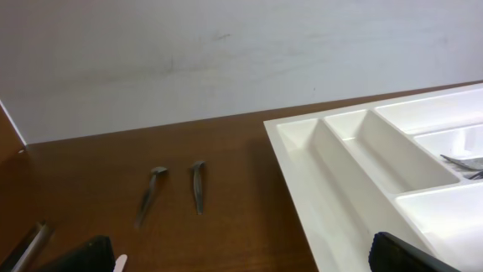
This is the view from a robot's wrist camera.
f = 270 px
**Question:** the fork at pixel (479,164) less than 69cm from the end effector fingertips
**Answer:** Yes

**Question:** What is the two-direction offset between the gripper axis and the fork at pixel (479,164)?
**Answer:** Right: 31.2cm / down: 10.0cm

